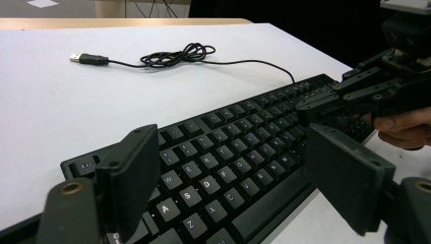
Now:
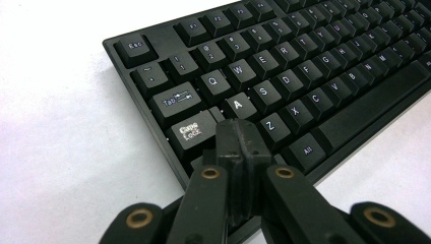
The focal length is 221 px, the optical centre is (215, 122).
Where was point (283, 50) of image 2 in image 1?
[206, 160]
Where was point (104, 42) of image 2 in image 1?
[62, 163]
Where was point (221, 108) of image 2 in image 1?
[152, 212]
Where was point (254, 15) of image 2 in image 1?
[185, 134]
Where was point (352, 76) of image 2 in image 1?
[260, 176]
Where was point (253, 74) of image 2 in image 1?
[180, 182]
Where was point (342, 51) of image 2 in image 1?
[253, 156]
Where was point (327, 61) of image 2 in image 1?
[241, 166]
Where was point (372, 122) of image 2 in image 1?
[277, 213]
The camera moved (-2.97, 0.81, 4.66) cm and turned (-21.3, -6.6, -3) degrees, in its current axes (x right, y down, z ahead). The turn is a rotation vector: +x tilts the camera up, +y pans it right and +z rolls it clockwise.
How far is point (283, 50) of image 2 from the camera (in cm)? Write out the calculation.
Same point in image 1: (206, 160)
Lens distortion: small
With the camera's turn undone = (206, 160) rotated by (21.3, 6.6, 3) degrees = (232, 77)
Shift in x = 232 - 283 = -51 px
Pixels from centre = 232 - 215 = 17 px
Depth = (focal length × move right - pixels from centre × move ahead) / shift = (221 × (-2.97) - 17 × 4.66) / (-51) = (-656.37 - 79.22) / (-51) = -735.59 / (-51) = 14.4 cm
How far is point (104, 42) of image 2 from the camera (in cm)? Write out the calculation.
Same point in image 1: (62, 163)
Lens distortion: small
With the camera's turn undone = (62, 163) rotated by (21.3, 6.6, 3) degrees = (97, 73)
Shift in y = 73 - 42 = 31 px
Pixels from centre = 73 - 122 = -49 px
Depth = (focal length × move down - pixels from centre × move ahead) / shift = (221 × 0.81 - (-49) × 4.66) / 31 = (179.01 - (-228.34)) / 31 = 407.35 / 31 = 13.1 cm
